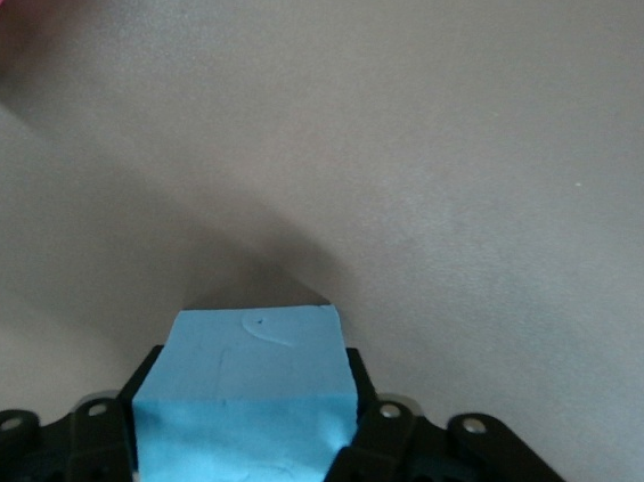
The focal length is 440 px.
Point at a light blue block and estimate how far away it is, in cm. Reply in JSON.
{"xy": [247, 397], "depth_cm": 11.6}
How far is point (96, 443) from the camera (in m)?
0.094
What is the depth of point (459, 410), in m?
0.183
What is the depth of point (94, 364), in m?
0.176
